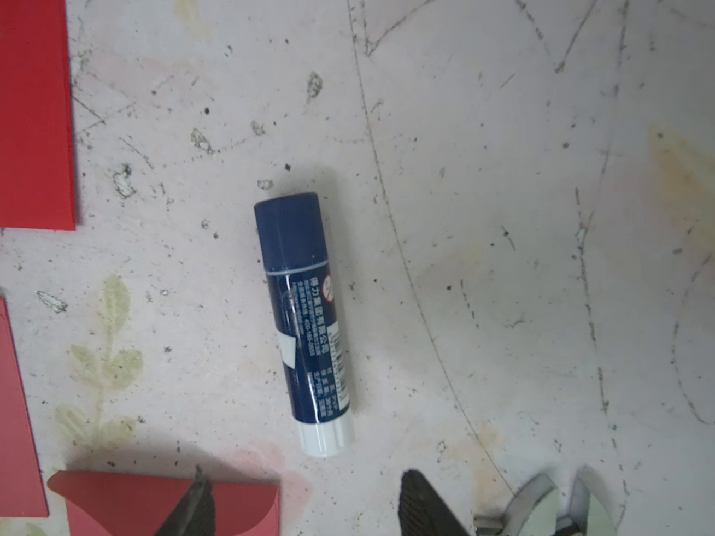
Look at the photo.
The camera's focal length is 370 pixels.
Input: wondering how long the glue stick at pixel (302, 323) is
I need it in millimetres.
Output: 97
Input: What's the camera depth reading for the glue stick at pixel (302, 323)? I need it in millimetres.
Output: 139
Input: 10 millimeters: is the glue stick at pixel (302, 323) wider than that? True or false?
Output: true
